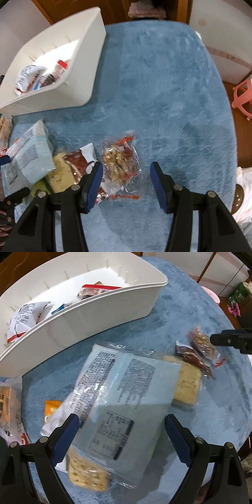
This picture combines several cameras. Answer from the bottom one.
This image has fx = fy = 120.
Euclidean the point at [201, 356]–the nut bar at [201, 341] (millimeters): 27
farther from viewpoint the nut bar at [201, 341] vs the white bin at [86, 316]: nut bar
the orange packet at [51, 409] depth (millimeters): 147
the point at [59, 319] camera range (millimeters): 107
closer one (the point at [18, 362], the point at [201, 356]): point at [18, 362]
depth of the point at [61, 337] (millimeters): 142
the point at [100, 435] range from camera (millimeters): 104
